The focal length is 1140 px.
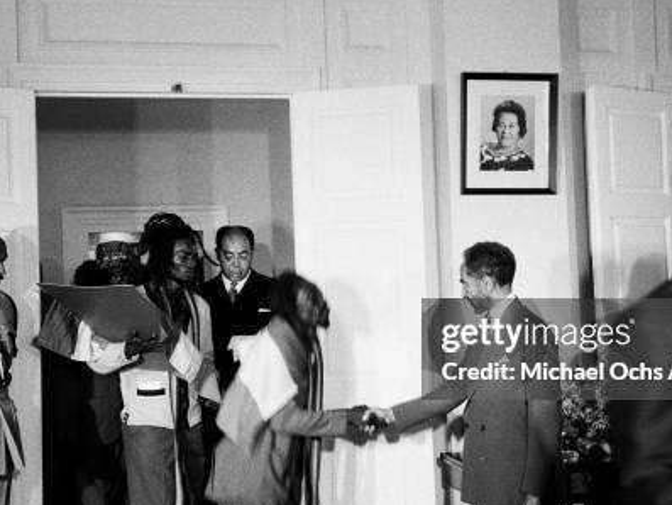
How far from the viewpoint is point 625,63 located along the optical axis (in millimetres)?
6011

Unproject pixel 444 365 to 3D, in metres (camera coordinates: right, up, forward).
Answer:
(0.51, -0.52, 5.34)

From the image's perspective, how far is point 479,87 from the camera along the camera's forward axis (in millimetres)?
5528

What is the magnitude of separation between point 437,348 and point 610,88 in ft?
5.28

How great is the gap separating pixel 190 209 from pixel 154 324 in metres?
4.02

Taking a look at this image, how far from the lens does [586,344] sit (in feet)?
18.7

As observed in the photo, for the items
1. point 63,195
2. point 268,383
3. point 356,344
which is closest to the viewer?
point 268,383

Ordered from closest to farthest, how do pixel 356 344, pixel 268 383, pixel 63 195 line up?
pixel 268 383
pixel 356 344
pixel 63 195

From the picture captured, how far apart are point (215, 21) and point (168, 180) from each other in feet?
11.0

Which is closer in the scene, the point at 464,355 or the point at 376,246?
the point at 464,355

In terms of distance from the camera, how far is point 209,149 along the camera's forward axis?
349 inches

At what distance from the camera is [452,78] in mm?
5546

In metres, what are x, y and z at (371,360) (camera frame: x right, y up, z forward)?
(0.17, -0.51, 5.45)

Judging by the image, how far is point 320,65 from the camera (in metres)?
5.69

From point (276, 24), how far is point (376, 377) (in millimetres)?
1804

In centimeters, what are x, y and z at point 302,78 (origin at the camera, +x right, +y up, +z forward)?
(-17, 86, 567)

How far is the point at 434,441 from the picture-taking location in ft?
18.0

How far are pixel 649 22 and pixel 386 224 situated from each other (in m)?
1.85

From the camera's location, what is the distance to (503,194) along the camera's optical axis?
5.54 meters

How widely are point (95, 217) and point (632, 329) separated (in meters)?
7.17

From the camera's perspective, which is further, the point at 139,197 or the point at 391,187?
the point at 139,197

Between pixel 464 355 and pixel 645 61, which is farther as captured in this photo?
pixel 645 61

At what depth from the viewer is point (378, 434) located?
537 cm
